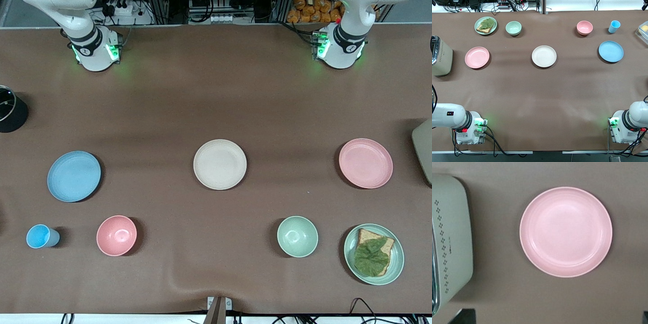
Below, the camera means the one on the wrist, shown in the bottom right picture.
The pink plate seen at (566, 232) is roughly 20.2 cm across.
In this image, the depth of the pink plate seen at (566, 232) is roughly 62.3 cm.
